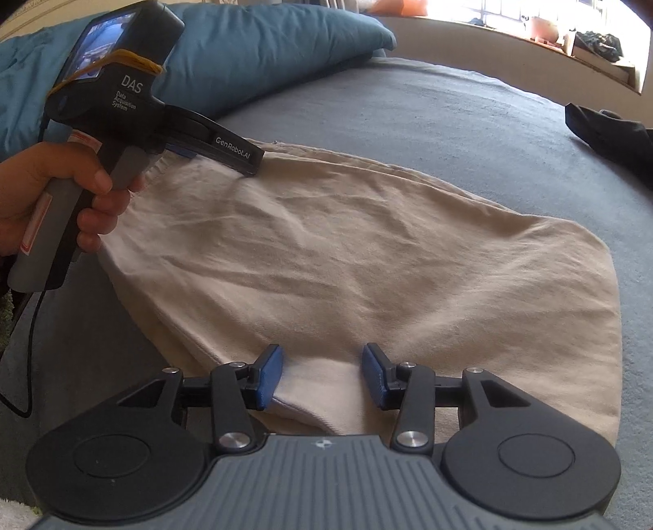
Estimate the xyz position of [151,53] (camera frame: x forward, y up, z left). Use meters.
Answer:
(0.115, 0.128, 0.097)

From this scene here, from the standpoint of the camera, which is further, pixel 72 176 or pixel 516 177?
pixel 516 177

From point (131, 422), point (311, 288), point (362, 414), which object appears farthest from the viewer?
point (311, 288)

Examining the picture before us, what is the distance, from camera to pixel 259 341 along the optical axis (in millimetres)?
162

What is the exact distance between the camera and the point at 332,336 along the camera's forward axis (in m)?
0.16

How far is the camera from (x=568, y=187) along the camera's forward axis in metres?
0.26

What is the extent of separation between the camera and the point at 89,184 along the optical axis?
129mm

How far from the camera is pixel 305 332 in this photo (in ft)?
0.54

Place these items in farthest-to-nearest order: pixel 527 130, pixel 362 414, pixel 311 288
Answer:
1. pixel 527 130
2. pixel 311 288
3. pixel 362 414

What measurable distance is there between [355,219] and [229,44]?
0.42 meters

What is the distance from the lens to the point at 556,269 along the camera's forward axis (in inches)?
5.88

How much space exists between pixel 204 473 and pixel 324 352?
0.382 ft

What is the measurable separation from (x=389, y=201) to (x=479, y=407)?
179 millimetres

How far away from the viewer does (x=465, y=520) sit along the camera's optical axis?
0.03m

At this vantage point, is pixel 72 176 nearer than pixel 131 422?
No

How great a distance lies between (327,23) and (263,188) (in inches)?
20.65

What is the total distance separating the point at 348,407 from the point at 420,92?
54.8 cm

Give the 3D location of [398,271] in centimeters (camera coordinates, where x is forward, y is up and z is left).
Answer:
(18.5, 0.5, -4.7)

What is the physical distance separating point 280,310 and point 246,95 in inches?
16.89

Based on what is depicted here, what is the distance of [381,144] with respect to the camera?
1.066 feet

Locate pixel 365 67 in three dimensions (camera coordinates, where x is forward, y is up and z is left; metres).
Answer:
(0.615, 0.526, -0.102)

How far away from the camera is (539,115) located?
41.6 cm

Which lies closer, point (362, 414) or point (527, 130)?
point (362, 414)
